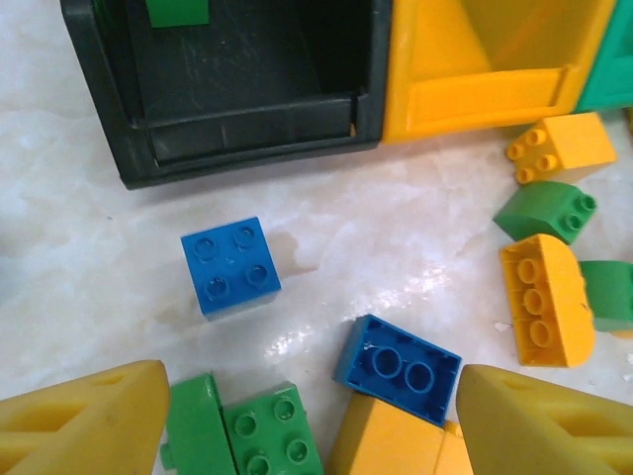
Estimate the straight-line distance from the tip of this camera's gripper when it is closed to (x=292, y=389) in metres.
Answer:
0.074

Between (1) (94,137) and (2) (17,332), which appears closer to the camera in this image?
(2) (17,332)

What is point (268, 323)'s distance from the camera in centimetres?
18.6

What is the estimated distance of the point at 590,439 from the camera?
0.060 m

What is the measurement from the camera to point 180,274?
7.25 inches

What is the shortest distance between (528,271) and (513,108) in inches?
3.42

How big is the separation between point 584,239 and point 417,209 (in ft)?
0.356

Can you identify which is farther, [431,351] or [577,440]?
[431,351]

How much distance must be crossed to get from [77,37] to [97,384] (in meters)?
0.113

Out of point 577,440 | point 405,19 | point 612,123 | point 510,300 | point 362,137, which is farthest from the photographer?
point 612,123

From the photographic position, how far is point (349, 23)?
173 millimetres

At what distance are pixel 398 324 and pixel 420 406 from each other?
4.0 cm

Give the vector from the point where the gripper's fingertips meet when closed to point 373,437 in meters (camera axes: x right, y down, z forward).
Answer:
(0.024, 0.042, 0.056)

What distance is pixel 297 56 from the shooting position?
0.746ft

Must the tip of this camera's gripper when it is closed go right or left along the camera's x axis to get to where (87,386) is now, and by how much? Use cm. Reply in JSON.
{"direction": "left", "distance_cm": 4.5}

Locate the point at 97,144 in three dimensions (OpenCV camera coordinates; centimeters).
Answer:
(-10.7, -4.8, 19.4)

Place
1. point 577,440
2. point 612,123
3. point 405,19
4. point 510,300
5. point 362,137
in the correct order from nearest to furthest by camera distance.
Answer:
point 577,440 < point 405,19 < point 362,137 < point 510,300 < point 612,123

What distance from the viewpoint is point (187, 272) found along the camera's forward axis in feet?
0.607

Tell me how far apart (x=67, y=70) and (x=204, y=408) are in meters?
0.185

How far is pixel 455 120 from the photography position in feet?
0.647

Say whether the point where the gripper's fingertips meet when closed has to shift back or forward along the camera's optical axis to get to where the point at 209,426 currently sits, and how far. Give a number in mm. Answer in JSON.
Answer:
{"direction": "forward", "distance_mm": 47}

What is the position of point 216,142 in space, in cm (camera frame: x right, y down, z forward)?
(-4.0, -4.2, 16.6)

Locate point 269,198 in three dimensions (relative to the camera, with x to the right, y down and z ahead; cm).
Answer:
(-2.1, -2.2, 20.4)

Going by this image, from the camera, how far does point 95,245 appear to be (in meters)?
0.181

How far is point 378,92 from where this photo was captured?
17.3cm

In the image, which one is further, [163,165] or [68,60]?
[68,60]

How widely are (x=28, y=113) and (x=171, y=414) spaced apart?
164 mm
